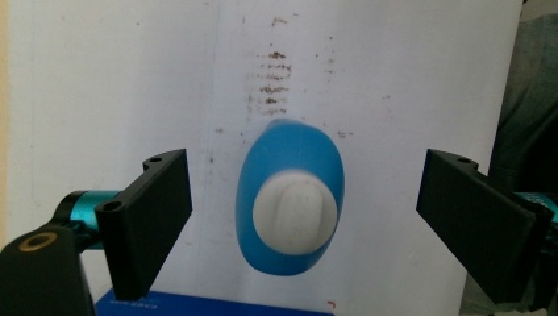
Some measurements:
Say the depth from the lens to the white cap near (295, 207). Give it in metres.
0.101 metres
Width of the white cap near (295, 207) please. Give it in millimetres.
32 millimetres
